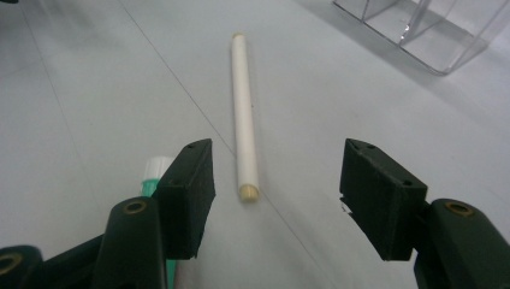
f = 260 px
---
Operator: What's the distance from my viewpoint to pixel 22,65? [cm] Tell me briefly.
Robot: Roughly 24.2 cm from the viewpoint.
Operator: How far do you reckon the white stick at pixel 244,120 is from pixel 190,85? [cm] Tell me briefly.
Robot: Roughly 6.6 cm in a straight line.
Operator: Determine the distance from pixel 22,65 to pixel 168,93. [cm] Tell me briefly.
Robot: About 15.3 cm apart.
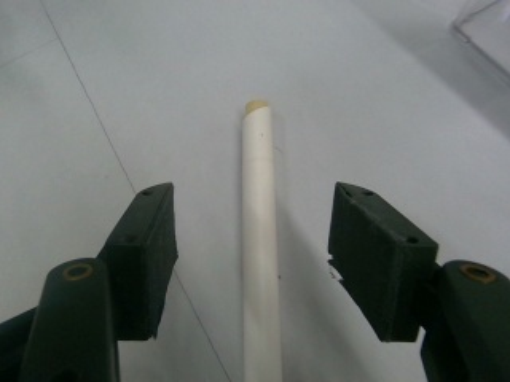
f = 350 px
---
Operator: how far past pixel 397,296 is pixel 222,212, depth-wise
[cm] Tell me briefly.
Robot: Roughly 6.9 cm farther from the camera.
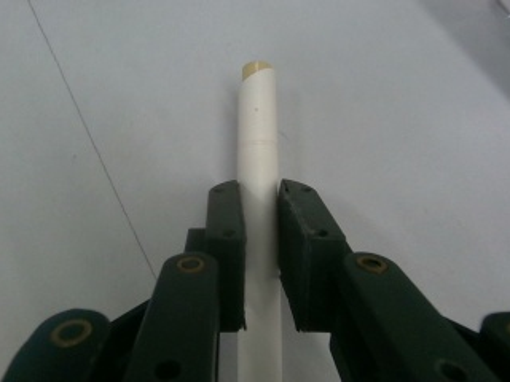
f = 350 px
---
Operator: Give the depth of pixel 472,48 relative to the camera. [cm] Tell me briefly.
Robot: Roughly 14.0 cm from the viewpoint.
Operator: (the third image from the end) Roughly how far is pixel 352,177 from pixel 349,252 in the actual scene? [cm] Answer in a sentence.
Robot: It comes to 7.5 cm.
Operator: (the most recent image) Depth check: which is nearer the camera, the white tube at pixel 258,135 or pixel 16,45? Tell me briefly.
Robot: Looks like the white tube at pixel 258,135.
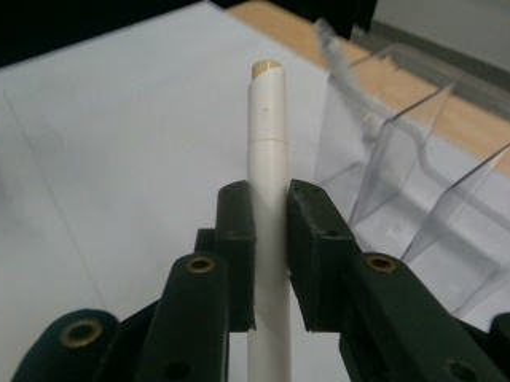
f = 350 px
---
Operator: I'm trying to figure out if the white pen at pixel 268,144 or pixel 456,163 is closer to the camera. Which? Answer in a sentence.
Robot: The nearer one is the white pen at pixel 268,144.
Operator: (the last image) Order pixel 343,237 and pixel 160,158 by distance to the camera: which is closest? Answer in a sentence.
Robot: The closer one is pixel 343,237.
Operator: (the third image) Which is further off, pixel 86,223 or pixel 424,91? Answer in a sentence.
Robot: Pixel 424,91 is farther.
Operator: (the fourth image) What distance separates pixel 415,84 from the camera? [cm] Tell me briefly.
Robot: Somewhere near 22.3 cm.
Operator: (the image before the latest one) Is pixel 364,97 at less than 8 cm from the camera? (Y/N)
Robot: N.
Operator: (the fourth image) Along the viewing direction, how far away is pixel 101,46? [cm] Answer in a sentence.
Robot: I'd estimate 42.2 cm.
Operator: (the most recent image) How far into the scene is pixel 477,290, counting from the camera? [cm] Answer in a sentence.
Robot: The camera is 18.4 cm from pixel 477,290.
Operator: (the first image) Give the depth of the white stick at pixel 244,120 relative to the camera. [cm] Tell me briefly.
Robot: 18.0 cm.
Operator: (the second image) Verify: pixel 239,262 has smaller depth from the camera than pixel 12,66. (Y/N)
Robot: Y.
